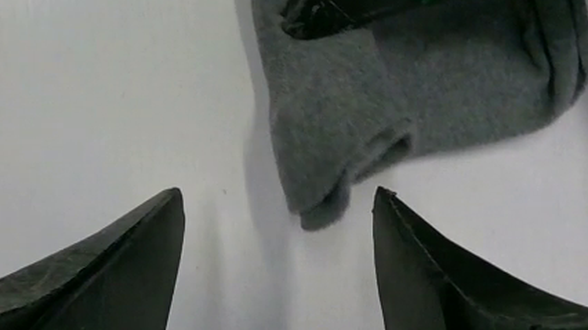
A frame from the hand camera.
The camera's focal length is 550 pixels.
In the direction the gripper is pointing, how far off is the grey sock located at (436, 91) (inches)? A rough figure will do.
3 in
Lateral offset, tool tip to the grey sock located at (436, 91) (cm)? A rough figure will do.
right 6 cm
